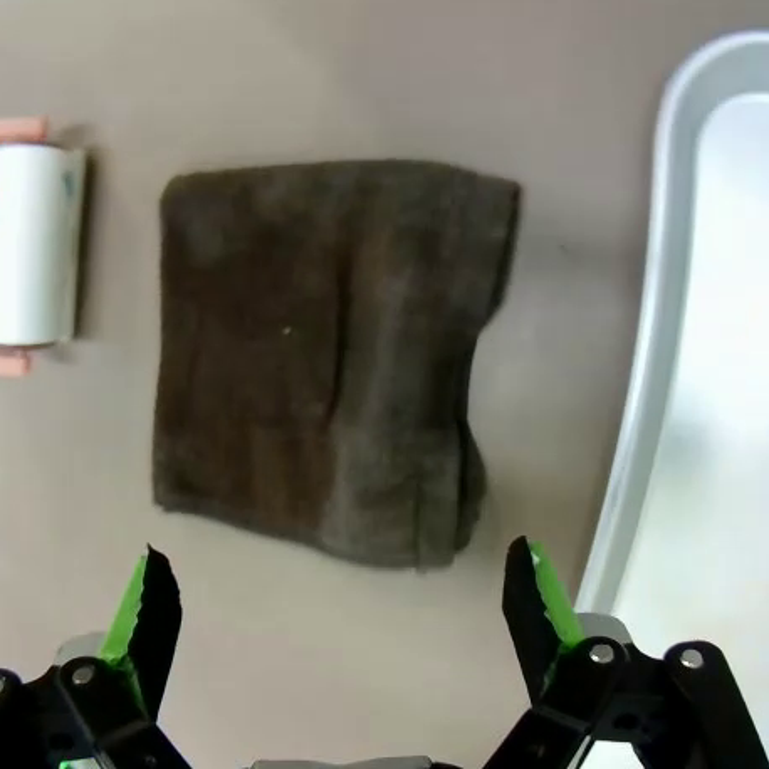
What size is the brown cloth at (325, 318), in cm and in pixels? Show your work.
Actual size: about 16.4 cm
Opposite edges: (300, 540), (344, 163)
Size in the image = sqrt((344 - 300)^2 + (540 - 163)^2) = 380 px
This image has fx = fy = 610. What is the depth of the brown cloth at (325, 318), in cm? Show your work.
Distance from the camera = focal length * actual size / size in the image = 610 * 16.4 / 380 = 26.3 cm
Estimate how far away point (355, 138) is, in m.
0.24
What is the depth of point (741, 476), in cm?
18.5
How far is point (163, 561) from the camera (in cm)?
14.8
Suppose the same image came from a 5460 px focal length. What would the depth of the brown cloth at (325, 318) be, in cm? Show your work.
Distance from the camera = focal length * actual size / size in the image = 5460 * 16.4 / 380 = 235.6 cm
